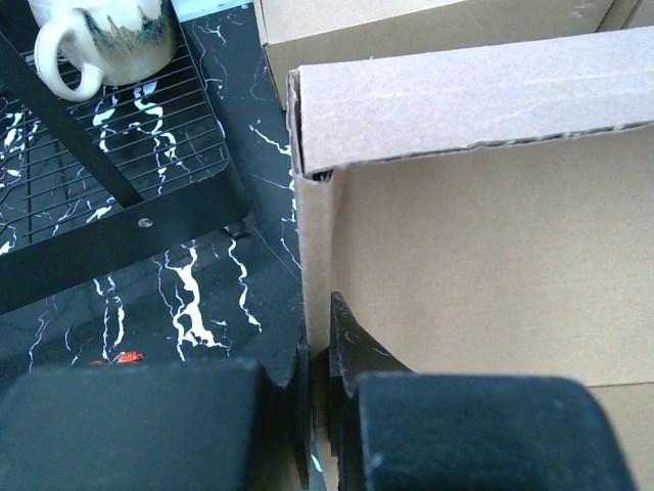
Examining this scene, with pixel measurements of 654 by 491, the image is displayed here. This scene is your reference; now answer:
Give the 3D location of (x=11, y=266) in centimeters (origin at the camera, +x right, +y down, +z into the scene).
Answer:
(-17.7, 1.0, 22.0)

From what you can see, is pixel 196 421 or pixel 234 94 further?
pixel 234 94

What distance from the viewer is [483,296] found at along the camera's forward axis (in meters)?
0.170

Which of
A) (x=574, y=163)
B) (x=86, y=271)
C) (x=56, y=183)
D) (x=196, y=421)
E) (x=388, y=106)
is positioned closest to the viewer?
(x=196, y=421)

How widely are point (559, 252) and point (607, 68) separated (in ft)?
0.285

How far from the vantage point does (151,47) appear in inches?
12.90

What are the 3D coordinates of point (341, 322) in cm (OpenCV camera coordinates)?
(0.3, 1.8, 10.1)

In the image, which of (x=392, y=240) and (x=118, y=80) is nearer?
(x=392, y=240)

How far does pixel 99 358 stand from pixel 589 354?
0.289 metres

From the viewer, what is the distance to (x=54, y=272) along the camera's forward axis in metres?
0.236

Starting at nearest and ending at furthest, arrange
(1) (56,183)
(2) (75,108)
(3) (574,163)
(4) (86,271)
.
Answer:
1. (3) (574,163)
2. (4) (86,271)
3. (1) (56,183)
4. (2) (75,108)

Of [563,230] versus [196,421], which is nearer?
[196,421]

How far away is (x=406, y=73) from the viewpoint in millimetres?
98

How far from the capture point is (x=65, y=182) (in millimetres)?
299

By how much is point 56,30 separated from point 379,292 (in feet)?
0.990

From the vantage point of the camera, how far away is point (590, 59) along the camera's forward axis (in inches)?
3.71

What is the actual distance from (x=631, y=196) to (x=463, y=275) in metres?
0.069

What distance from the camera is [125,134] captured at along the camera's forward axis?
13.46 inches

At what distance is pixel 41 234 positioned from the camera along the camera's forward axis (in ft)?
1.012

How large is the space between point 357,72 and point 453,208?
0.069m

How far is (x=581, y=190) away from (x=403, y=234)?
6.8 cm

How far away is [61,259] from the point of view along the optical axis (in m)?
0.230

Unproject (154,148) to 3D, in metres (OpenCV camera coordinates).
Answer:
(-0.145, -0.084, 0.331)
